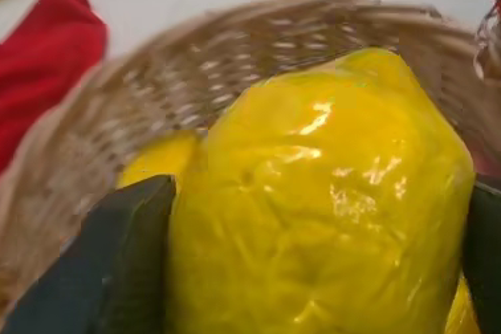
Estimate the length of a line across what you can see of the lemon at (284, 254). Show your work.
Actual size: about 4.7 cm
Opposite edges: (170, 236), (456, 281)
Size in the image = sqrt((456 - 170)^2 + (281 - 236)^2) = 290 px
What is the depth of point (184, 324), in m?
0.081
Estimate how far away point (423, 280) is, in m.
0.078
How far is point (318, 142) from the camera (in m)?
0.080
